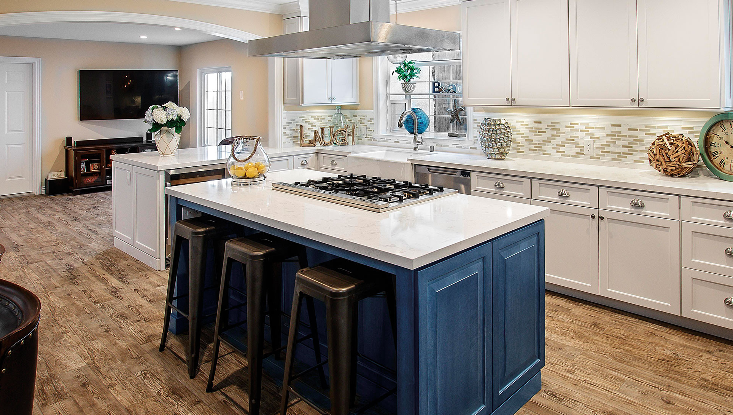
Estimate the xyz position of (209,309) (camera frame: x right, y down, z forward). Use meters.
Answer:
(-1.01, 0.66, 3.43)

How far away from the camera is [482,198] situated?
2897 mm

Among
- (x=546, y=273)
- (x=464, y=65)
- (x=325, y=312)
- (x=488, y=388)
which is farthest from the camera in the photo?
(x=464, y=65)

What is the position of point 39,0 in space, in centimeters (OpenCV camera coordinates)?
(-276, -174, 450)

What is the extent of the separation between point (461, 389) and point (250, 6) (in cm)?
494

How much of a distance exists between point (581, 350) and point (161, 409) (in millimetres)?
2272

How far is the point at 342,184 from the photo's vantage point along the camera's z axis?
123 inches

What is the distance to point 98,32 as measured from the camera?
784 cm

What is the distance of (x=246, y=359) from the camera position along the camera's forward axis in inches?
118

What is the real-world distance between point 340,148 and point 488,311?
4.06m

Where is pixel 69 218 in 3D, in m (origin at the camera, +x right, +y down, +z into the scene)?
(-3.76, 0.14, 6.74)

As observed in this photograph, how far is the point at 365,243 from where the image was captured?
2.01 meters

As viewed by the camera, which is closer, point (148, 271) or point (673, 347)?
point (673, 347)

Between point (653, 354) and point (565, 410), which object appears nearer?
point (565, 410)

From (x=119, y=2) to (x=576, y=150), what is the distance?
4.30 meters

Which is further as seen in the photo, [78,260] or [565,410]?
[78,260]

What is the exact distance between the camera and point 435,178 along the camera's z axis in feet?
15.3

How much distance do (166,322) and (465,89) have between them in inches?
124

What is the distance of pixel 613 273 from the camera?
3.61m

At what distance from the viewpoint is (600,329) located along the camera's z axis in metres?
3.40

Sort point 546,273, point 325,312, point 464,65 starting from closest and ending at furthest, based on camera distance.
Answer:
point 325,312 < point 546,273 < point 464,65

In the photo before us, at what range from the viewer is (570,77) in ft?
13.5

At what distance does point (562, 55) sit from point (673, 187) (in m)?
1.40
